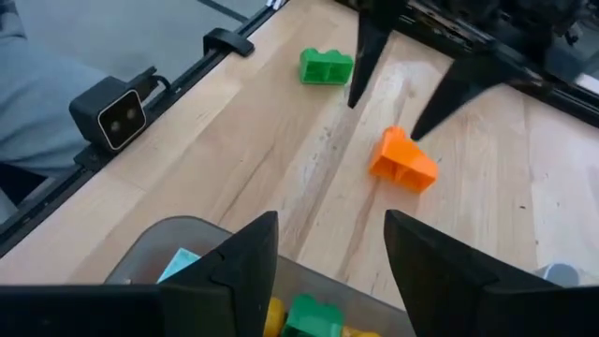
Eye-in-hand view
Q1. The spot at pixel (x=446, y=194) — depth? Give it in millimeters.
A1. Somewhere near 343 millimeters.

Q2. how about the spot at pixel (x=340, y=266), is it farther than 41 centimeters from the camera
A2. no

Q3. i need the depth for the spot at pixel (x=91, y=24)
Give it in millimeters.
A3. Somewhere near 1504 millimeters.

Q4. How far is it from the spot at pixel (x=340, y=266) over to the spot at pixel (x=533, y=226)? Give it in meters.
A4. ~0.250 meters

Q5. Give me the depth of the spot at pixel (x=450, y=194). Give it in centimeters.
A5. The spot at pixel (x=450, y=194) sits about 34.5 centimeters away.

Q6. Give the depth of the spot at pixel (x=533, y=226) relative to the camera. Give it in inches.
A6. Close to 13.7 inches.

